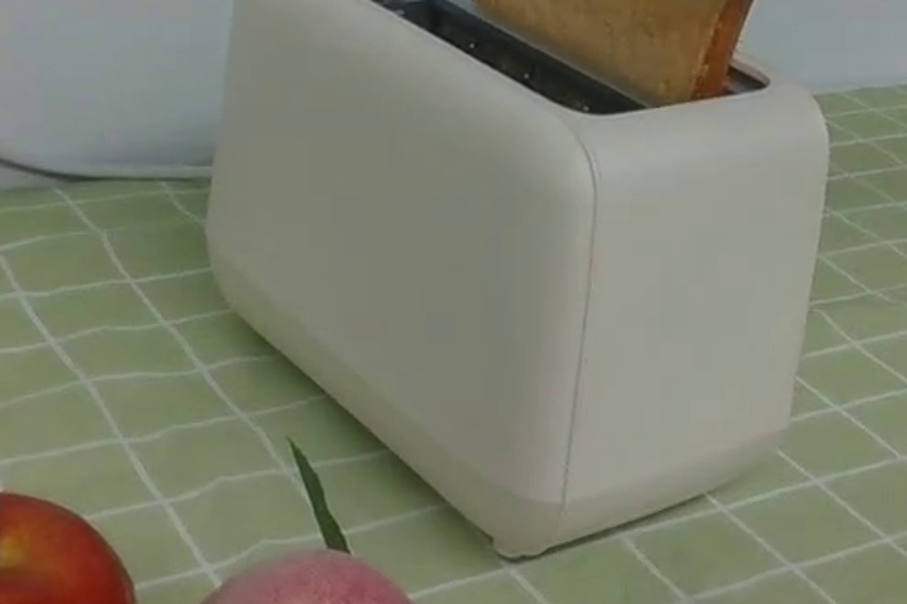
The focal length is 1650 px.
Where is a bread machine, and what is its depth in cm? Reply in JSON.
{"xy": [512, 246], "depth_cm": 52.2}
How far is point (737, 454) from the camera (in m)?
0.594
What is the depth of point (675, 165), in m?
0.521
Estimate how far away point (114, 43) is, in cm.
81.1
